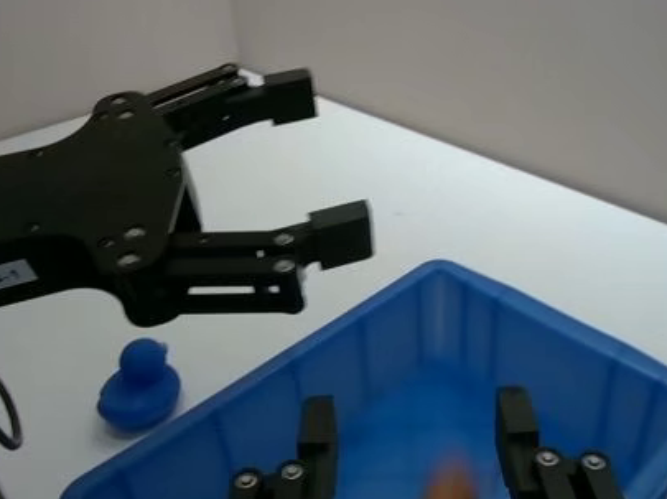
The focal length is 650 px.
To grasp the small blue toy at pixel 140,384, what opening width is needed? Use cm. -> About 4.1 cm
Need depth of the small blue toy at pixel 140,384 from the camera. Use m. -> About 0.383 m
